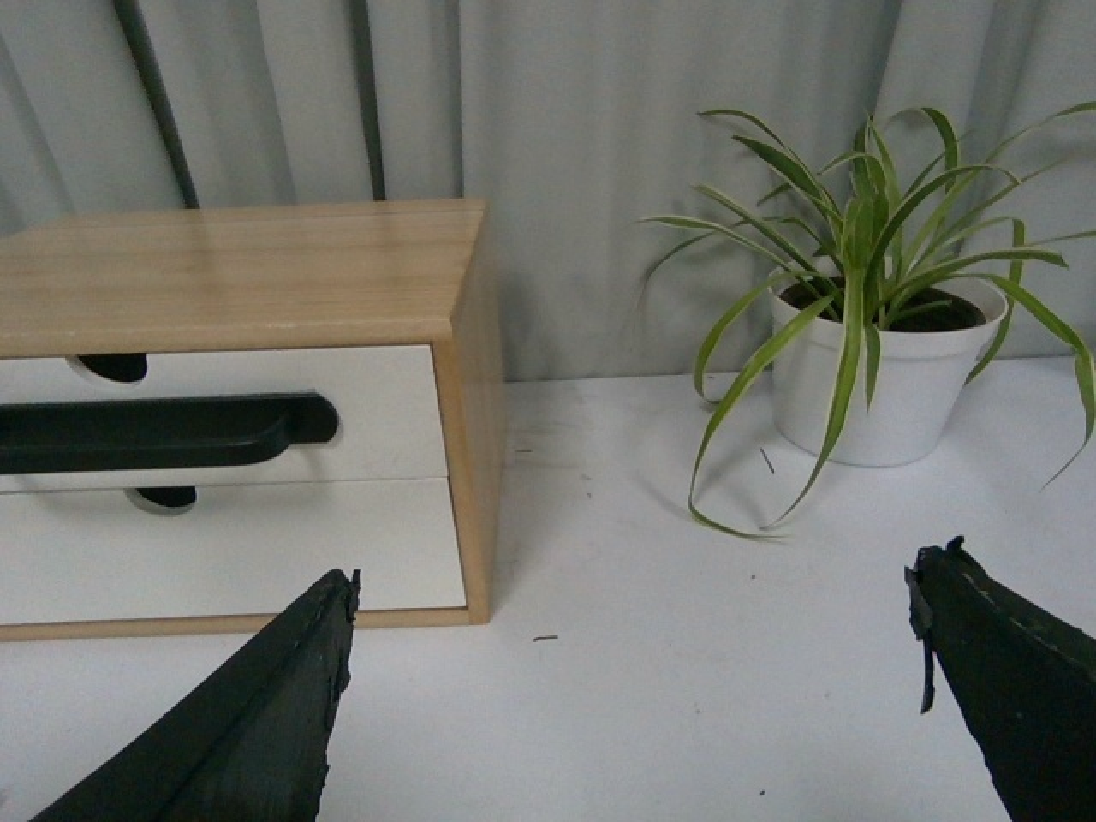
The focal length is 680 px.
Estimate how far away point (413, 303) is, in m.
0.349
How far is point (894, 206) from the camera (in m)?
0.530
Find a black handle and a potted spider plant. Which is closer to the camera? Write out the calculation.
Black handle: at (189, 432), depth ≈ 32.7 cm
Potted spider plant: at (893, 315), depth ≈ 57.9 cm
Compare the depths: 32.7 < 57.9
Answer: black handle
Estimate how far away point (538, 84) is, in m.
0.568
